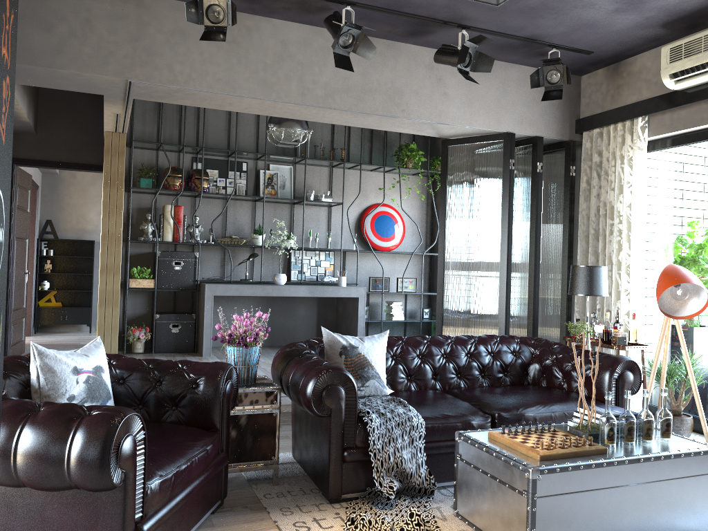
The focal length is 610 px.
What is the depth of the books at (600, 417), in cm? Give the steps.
Opposite edges: (572, 418), (636, 417)
Real size ~ 37.2 cm
Size in pixels = sqrt((636 - 572)**2 + (418 - 417)**2) = 64 px
Depth = focal length * real size / size in pixels = 610 * 37.2 / 64 = 354.6 cm
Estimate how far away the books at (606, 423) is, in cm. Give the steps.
Opposite edges: (568, 428), (637, 424)
Real size ~ 39.8 cm
Size in pixels = sqrt((637 - 568)**2 + (428 - 424)**2) = 69 px
Depth = focal length * real size / size in pixels = 610 * 39.8 / 69 = 351.9 cm
